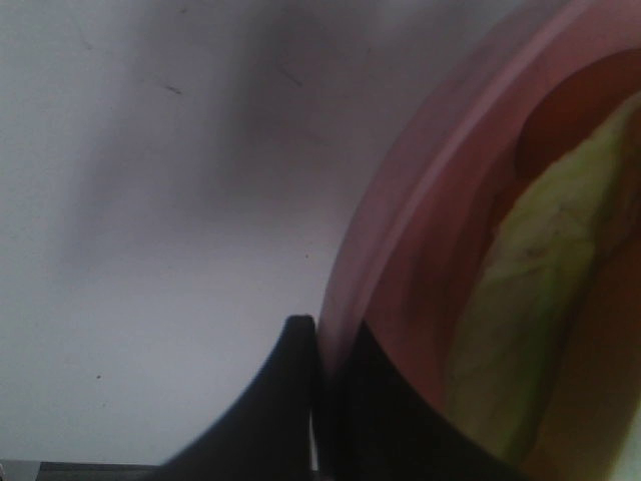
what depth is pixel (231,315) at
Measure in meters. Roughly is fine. About 0.22 m.
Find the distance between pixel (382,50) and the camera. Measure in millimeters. About 197 mm.
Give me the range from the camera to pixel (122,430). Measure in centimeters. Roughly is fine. About 22 cm.
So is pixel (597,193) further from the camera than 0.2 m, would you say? No.
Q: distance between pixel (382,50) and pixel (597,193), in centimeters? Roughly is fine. About 11 cm.
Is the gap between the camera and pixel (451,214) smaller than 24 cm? Yes.
